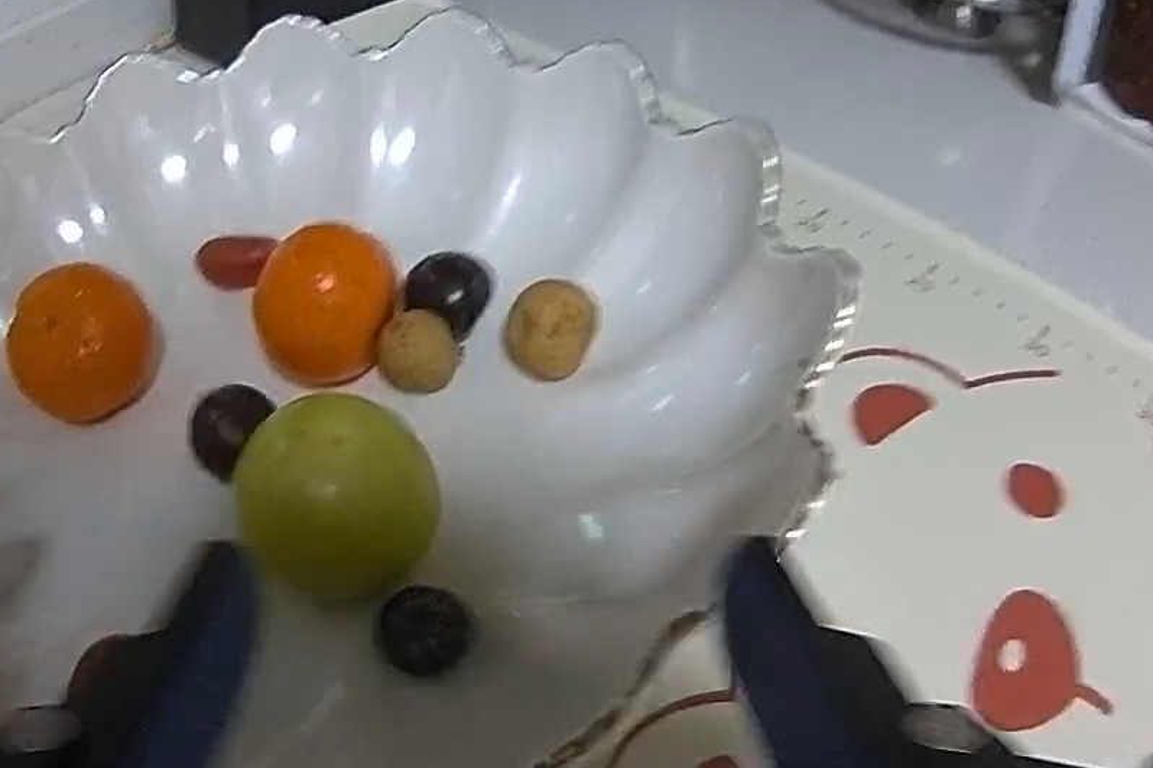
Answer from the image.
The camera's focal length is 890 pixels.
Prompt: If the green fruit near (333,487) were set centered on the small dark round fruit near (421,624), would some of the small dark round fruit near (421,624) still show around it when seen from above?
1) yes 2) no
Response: 2) no

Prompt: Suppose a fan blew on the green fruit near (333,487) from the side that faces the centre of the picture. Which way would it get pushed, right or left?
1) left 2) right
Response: 1) left

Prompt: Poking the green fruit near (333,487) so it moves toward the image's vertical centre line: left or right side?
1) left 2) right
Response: 1) left

